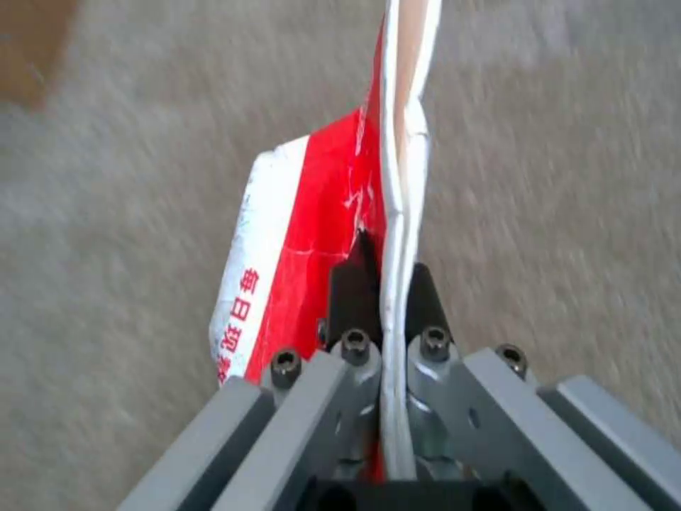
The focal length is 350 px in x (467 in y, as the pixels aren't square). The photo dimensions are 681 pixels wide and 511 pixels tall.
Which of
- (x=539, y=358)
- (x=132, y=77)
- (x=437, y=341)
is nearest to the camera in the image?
(x=437, y=341)

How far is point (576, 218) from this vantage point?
247 millimetres

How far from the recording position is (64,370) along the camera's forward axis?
0.247 m

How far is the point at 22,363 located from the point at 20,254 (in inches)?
3.06

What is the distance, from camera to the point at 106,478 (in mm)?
218

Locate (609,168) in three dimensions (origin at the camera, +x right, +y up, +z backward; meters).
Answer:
(0.203, 0.050, -0.259)

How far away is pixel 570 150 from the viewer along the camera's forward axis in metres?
0.267

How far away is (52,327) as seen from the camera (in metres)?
0.260

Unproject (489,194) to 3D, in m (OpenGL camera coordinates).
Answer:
(0.112, 0.035, -0.261)

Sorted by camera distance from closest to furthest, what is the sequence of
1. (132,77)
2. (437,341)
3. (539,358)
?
(437,341) → (539,358) → (132,77)

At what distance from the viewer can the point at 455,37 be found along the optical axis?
1.060 ft

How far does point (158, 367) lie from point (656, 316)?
1.088ft

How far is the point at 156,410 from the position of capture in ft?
0.754

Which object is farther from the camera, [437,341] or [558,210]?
[558,210]

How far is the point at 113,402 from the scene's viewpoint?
23.5cm

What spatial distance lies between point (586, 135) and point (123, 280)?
0.376 m

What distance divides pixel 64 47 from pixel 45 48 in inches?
0.91

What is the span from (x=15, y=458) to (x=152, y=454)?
9.5 centimetres

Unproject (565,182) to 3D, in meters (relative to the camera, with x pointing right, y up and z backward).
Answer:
(0.169, 0.042, -0.258)

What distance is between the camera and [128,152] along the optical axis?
31.6 cm

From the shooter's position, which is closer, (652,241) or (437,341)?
(437,341)

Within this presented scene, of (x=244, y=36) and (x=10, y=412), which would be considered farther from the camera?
(x=244, y=36)

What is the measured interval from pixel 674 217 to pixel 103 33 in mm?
544
